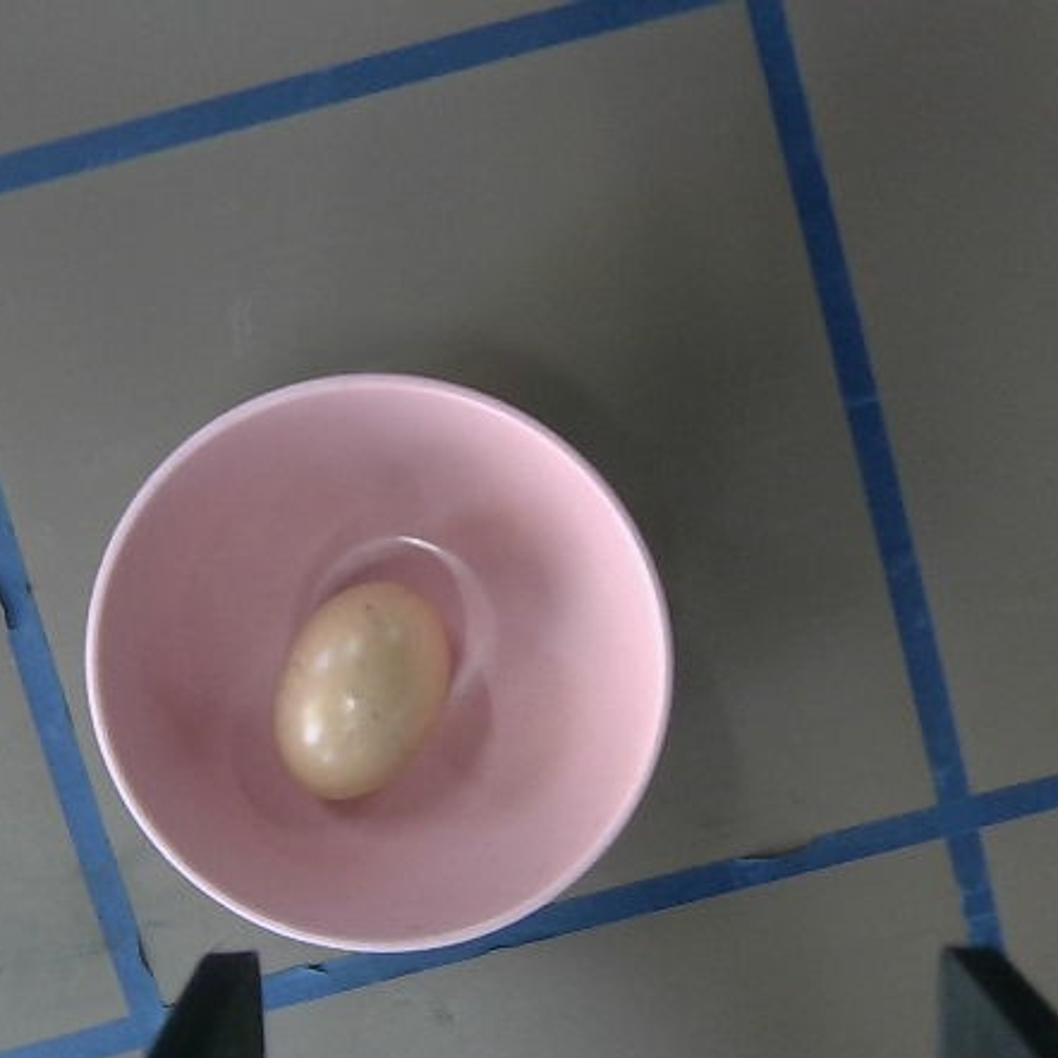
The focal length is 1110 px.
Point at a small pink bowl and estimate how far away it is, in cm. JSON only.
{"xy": [549, 791], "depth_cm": 28.4}
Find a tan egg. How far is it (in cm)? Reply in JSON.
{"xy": [362, 692], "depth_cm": 27.7}
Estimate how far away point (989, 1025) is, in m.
0.129
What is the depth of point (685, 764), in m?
0.314
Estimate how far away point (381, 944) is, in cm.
26.0
